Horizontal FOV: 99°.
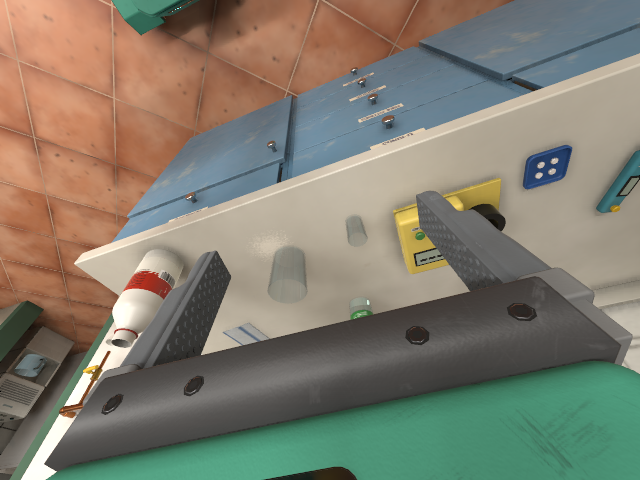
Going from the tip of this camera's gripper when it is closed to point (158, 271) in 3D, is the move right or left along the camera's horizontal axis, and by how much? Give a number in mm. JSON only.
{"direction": "left", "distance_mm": 322}

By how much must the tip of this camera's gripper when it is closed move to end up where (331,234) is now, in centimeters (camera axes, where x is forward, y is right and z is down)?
(43.7, 2.6, -1.1)

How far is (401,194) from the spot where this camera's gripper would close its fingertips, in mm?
419

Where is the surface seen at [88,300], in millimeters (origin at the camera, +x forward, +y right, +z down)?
(2078, -1748, 457)

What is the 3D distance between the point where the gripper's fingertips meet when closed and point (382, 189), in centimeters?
39.9

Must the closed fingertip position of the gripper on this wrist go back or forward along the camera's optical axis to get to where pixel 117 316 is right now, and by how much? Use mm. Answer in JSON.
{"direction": "forward", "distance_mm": 332}

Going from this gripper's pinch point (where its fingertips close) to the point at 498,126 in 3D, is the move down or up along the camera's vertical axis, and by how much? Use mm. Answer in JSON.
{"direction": "up", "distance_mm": 185}

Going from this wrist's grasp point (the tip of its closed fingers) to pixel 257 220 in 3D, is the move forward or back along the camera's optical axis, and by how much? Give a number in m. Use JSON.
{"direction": "forward", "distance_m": 0.404}

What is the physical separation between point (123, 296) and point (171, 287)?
8.4 centimetres

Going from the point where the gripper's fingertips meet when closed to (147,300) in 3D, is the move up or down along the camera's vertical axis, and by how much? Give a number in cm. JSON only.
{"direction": "down", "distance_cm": 11.2}

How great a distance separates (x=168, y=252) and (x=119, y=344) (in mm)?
193

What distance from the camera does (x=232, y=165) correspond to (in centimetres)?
77.0

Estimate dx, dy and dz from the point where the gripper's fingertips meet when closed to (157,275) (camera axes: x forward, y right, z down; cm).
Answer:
(39.2, -32.0, 7.1)

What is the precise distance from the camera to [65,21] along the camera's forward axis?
1012mm

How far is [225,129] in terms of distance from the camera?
43.20 inches

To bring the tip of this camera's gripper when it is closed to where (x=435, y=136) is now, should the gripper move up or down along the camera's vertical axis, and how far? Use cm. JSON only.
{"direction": "up", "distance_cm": 17.2}

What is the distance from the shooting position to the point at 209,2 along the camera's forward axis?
99.4cm

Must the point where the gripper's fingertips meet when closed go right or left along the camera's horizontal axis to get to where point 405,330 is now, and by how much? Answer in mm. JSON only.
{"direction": "right", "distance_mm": 20}

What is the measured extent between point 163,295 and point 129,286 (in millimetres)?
60

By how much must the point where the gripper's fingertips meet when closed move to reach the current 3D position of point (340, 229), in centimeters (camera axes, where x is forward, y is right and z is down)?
(42.9, 4.5, -2.1)
